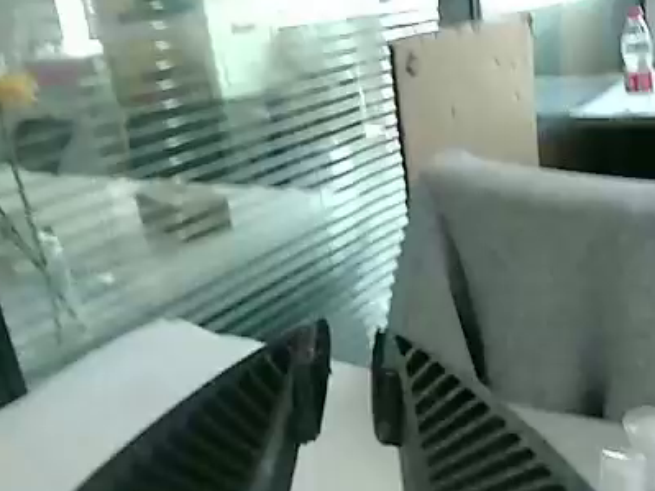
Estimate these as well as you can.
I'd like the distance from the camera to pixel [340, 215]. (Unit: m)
I'd estimate 1.095 meters.

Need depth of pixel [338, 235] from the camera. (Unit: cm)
The depth is 109.0 centimeters.

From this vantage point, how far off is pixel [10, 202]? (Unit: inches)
Maybe 29.2 inches.

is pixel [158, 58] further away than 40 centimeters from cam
Yes.

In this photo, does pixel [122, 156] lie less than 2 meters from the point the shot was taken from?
Yes.

